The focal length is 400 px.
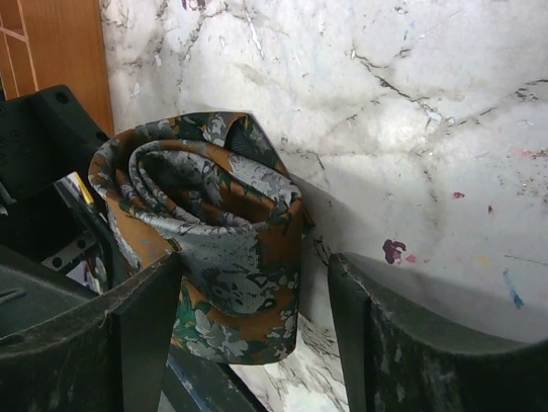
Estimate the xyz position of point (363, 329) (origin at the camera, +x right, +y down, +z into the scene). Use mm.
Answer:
(22, 30, 97)

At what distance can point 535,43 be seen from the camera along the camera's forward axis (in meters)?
0.086

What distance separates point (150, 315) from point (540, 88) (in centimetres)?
11.3

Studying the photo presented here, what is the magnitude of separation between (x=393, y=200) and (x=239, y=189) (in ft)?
0.208

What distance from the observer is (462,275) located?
113mm

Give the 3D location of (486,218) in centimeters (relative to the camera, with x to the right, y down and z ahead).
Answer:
(5.6, 0.3, 10.4)

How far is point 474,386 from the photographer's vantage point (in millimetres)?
49

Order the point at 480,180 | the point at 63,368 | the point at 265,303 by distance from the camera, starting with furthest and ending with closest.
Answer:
the point at 265,303 → the point at 480,180 → the point at 63,368

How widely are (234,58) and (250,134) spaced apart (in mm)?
33

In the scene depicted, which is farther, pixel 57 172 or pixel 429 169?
pixel 57 172

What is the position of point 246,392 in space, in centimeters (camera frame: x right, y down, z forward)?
(-1.8, 11.8, 25.0)

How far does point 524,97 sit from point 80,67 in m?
0.279

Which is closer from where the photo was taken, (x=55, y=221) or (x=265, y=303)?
(x=265, y=303)

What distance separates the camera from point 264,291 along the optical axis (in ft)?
0.469

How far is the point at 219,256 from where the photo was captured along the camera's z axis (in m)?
0.135

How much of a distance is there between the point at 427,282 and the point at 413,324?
0.149ft

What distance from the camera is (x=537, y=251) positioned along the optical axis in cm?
9.6

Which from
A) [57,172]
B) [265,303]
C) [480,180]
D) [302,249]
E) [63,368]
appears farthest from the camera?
[57,172]

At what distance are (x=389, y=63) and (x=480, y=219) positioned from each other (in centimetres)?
5.0

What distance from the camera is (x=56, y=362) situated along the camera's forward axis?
0.064m

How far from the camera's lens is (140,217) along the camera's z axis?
0.141 meters

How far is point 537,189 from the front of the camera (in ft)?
0.305

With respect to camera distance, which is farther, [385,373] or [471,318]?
[471,318]
